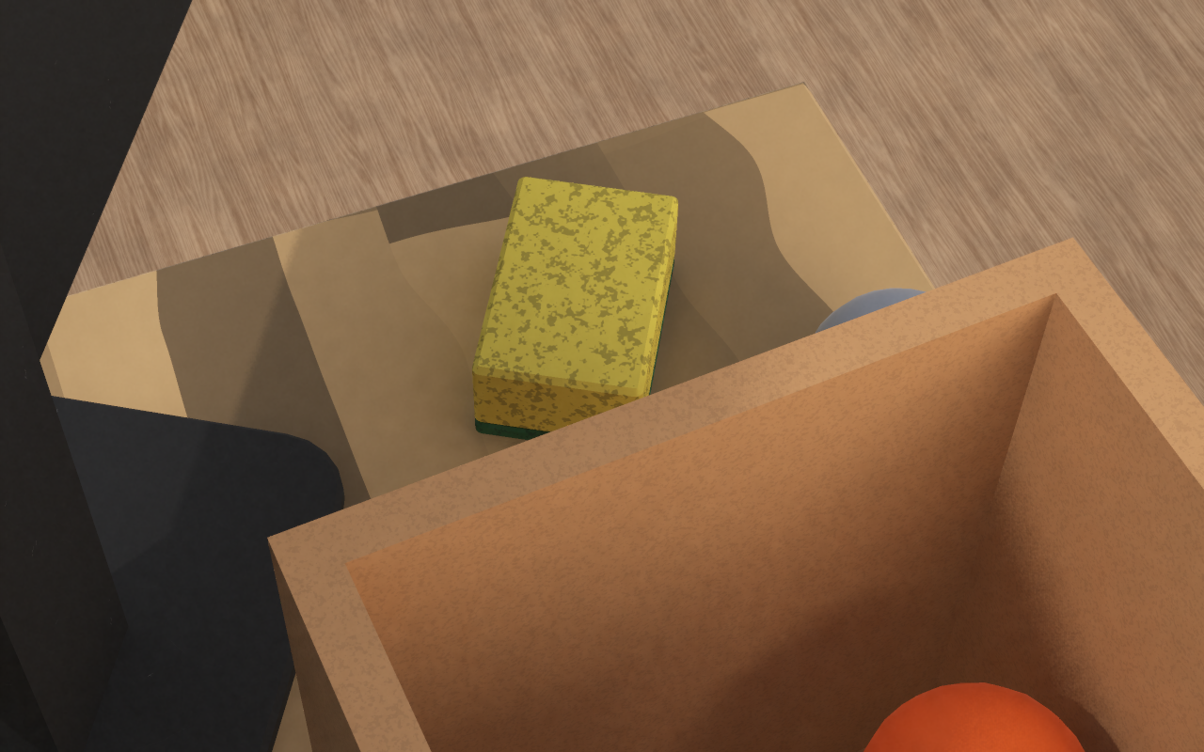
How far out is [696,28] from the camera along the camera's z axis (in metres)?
2.000

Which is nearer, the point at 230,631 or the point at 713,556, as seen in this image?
the point at 713,556

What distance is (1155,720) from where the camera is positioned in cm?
51.4

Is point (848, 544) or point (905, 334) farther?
point (848, 544)

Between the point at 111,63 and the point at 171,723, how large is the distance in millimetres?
204

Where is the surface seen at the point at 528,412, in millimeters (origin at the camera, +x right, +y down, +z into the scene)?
(-25, 12, 712)

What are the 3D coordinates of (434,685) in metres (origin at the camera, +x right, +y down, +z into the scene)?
(-0.040, 0.073, 0.500)

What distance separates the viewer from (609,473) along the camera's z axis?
46.0cm

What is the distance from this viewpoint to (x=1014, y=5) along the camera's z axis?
79.76 inches

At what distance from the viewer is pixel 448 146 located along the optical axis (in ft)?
6.256

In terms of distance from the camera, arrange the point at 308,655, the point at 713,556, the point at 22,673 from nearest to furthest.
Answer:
1. the point at 308,655
2. the point at 713,556
3. the point at 22,673

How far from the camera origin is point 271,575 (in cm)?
68.1

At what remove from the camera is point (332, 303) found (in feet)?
2.494

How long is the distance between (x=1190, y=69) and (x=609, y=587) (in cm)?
161.4

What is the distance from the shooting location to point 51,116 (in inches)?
23.94

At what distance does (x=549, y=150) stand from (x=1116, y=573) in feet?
4.696

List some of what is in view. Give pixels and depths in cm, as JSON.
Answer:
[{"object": "sponge", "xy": [573, 306], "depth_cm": 71.4}]

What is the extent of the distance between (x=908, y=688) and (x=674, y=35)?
4.668ft
